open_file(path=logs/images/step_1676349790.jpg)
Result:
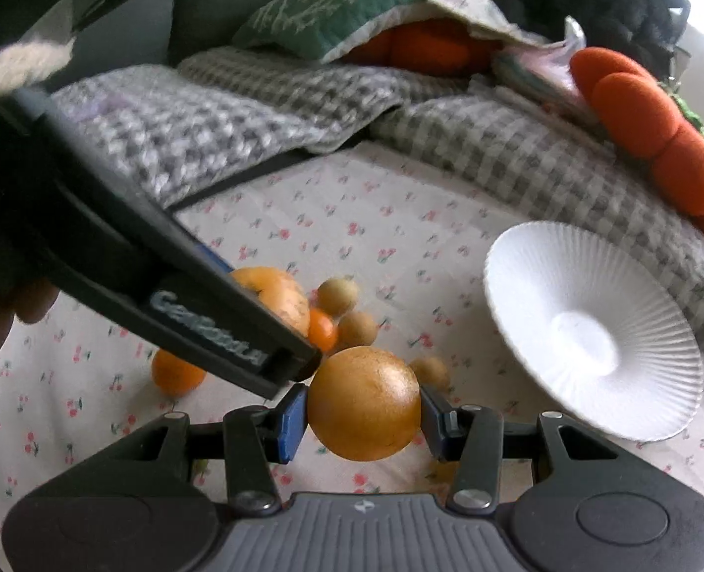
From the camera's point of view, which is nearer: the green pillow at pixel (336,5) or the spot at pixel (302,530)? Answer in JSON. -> {"answer": "spot at pixel (302,530)"}
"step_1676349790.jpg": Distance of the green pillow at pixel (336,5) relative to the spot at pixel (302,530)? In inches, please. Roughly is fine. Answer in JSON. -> {"answer_in": 24}
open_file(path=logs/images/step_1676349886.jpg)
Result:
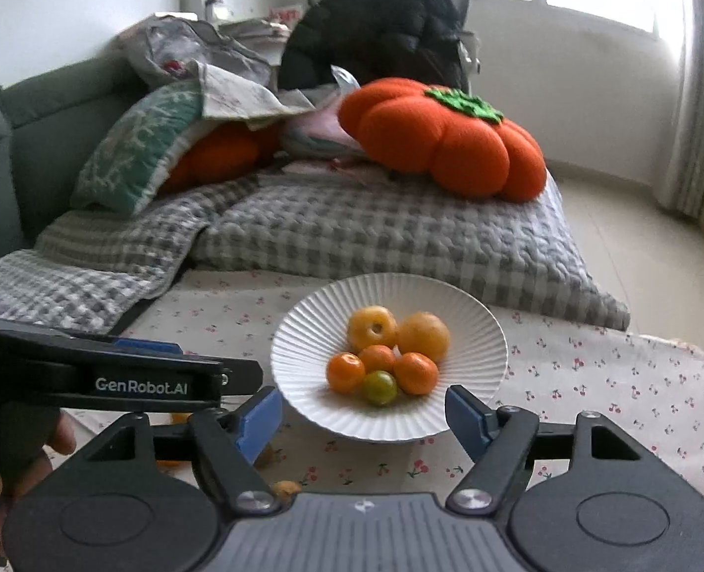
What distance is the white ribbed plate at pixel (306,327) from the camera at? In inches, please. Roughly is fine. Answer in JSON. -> {"answer_in": 14}
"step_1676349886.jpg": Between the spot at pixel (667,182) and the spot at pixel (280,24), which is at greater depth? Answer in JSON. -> {"answer": "spot at pixel (667,182)"}
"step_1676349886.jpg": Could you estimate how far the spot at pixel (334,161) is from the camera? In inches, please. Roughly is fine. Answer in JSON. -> {"answer_in": 25}
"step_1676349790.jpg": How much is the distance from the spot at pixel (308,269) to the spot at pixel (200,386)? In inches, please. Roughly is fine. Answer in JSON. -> {"answer_in": 5}
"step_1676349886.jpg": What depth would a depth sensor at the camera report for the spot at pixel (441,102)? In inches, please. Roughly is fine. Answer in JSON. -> {"answer_in": 21}
